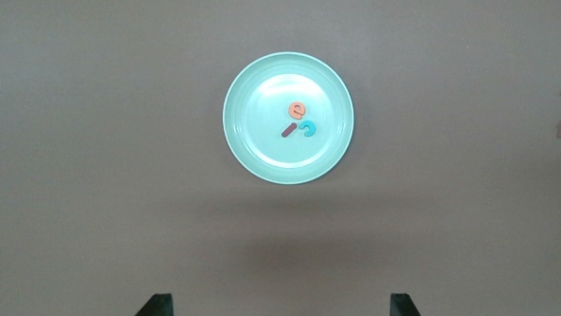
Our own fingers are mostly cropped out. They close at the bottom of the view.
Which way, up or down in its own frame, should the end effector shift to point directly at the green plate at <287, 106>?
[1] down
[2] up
2
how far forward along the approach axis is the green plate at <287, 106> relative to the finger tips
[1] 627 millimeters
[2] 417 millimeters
2
